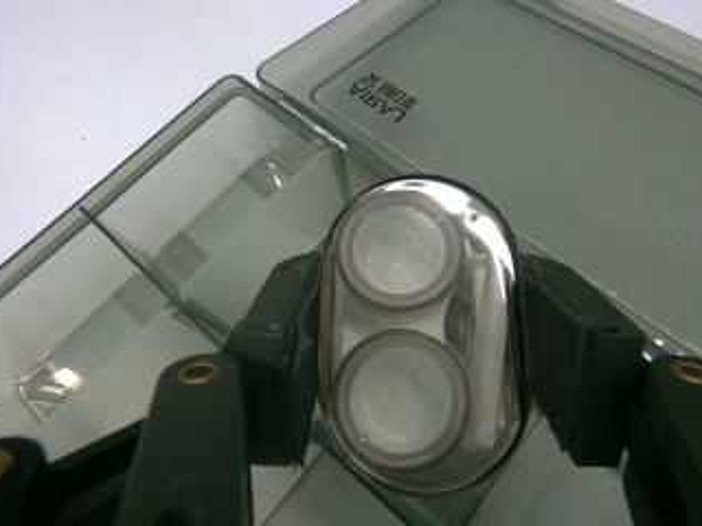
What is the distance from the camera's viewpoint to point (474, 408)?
0.275 feet

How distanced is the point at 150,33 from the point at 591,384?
247 mm

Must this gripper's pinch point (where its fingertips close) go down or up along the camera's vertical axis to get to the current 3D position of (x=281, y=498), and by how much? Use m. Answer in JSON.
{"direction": "down", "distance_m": 0.064}

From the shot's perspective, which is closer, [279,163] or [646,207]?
[646,207]

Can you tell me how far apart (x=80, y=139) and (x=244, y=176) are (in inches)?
3.15

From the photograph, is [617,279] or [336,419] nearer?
[336,419]

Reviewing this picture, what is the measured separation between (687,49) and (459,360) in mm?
186

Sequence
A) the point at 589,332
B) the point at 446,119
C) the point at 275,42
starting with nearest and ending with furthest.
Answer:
the point at 589,332, the point at 446,119, the point at 275,42

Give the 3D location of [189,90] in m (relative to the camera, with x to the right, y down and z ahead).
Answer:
(-0.072, -0.077, 0.217)

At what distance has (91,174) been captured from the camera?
20.4 centimetres

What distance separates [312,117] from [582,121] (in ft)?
0.344

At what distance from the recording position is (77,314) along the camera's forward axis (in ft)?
0.566

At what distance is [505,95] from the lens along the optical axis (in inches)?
7.40

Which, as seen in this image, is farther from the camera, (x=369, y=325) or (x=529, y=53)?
(x=529, y=53)

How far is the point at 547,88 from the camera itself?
18.8 cm

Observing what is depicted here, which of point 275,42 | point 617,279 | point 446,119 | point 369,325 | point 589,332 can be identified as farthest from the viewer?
point 275,42

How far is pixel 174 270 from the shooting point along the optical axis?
7.07 inches

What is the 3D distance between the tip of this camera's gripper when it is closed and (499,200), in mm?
72

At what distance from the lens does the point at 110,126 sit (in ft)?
0.700

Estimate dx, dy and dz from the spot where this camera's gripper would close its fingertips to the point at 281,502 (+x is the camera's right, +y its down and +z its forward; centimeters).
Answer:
(-3.6, 6.6, 3.3)

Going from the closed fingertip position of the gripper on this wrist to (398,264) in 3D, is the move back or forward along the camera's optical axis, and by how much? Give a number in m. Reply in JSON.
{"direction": "back", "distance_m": 0.022}

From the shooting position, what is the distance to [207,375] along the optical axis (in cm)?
6.6

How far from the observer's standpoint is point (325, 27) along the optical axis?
0.205m

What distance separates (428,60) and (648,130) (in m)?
0.090

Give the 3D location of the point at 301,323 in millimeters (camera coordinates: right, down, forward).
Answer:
(-8, 10, 76)

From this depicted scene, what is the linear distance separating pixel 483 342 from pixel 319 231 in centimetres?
9.3

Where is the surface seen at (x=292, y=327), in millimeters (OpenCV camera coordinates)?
(-8, 10, 71)
